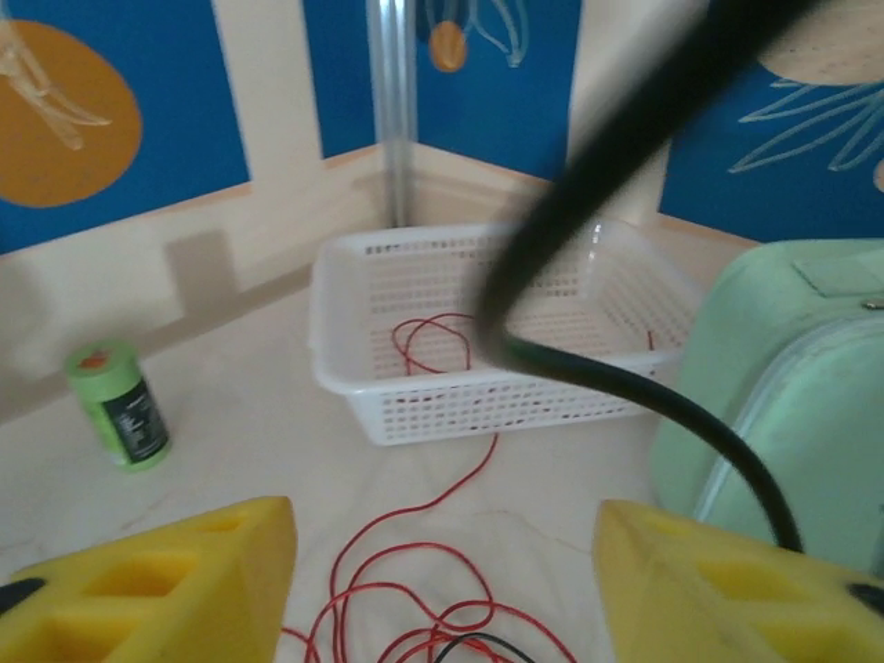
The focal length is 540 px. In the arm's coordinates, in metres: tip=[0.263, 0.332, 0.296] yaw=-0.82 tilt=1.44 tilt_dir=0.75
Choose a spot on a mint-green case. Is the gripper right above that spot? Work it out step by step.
Mint-green case: pixel (774, 375)
Going straight down, the gripper lands: below the image
Offset right in the image ≈ 0.161 m
Offset up in the image ≈ 0.148 m
Image right, in the arm's axes = (cos(yaw), sin(yaw)) = (cos(-0.82), sin(-0.82)) = (0.682, -0.731)
Image up, in the arm's axes = (-sin(yaw), cos(yaw)) = (0.731, 0.682)
Move = offset right × image right + offset up × image up = 0.161 × (0.682, -0.731) + 0.148 × (0.731, 0.682) = (0.218, -0.017) m
New position = tip + move = (0.263, 0.332) + (0.218, -0.017) = (0.481, 0.315) m
Distance to move = √(0.218² + (-0.017)²) = 0.219 m
Lined up (within 0.02 m)? 0.219 ≥ 0.02, so no
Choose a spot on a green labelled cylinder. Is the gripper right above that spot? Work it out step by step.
Green labelled cylinder: pixel (119, 401)
Going straight down, the gripper lands: below the image
Offset right in the image ≈ -0.252 m
Offset up in the image ≈ 0.254 m
Image right, in the arm's axes = (cos(yaw), sin(yaw)) = (cos(-0.82), sin(-0.82)) = (0.682, -0.731)
Image up, in the arm's axes = (-sin(yaw), cos(yaw)) = (0.731, 0.682)
Move = offset right × image right + offset up × image up = -0.252 × (0.682, -0.731) + 0.254 × (0.731, 0.682) = (0.014, 0.357) m
New position = tip + move = (0.263, 0.332) + (0.014, 0.357) = (0.277, 0.689) m
Distance to move = √(0.014² + 0.357²) = 0.357 m
Lined up (within 0.02 m)? 0.357 ≥ 0.02, so no
